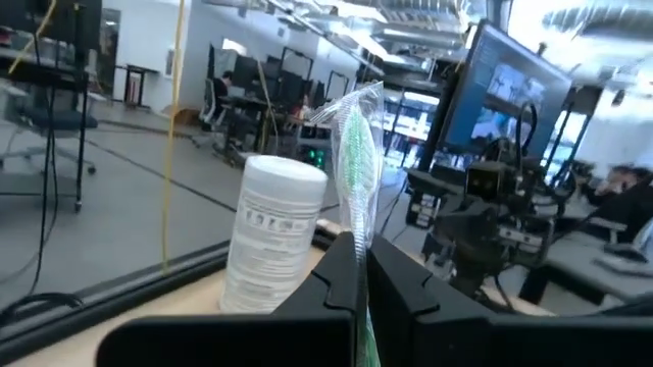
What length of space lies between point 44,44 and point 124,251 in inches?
52.56

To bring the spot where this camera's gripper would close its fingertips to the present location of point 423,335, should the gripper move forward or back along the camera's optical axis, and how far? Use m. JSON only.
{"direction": "back", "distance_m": 0.055}

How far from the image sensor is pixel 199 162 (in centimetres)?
446.1

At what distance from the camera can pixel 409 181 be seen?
51.83 inches

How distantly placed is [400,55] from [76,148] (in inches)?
173.69

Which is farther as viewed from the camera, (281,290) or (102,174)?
(102,174)

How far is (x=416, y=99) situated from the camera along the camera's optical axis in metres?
4.74

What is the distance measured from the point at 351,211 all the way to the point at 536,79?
149.4 centimetres

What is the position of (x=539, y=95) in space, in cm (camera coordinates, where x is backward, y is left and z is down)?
(-133.1, -85.4, -37.2)

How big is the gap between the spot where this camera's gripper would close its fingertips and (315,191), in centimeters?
28.8

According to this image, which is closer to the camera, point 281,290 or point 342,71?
point 281,290

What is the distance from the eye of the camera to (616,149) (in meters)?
3.88

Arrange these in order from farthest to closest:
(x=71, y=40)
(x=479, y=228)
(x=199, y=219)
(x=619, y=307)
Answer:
(x=199, y=219) → (x=71, y=40) → (x=619, y=307) → (x=479, y=228)

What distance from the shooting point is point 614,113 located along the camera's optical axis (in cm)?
388.4

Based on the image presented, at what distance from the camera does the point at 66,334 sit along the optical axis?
34.4 cm

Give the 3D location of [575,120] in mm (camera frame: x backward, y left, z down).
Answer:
(-4126, -3112, -831)

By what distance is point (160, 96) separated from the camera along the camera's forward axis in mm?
5635

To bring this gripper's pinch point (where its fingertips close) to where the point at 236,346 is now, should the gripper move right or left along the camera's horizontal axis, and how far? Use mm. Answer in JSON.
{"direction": "left", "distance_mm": 20}

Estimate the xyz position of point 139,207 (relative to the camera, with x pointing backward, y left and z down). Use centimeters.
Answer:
(-267.4, 154.6, 17.0)

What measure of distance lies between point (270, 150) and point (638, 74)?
464.7 centimetres

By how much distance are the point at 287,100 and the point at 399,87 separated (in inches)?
68.08

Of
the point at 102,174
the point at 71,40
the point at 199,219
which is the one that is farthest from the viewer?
the point at 102,174

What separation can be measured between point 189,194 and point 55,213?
1124mm

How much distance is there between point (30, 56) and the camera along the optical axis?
1926mm

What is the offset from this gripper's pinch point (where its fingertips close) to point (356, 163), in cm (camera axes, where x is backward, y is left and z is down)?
(-0.7, 0.0, -2.7)

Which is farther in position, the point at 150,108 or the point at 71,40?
the point at 150,108

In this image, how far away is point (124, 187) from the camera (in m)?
2.99
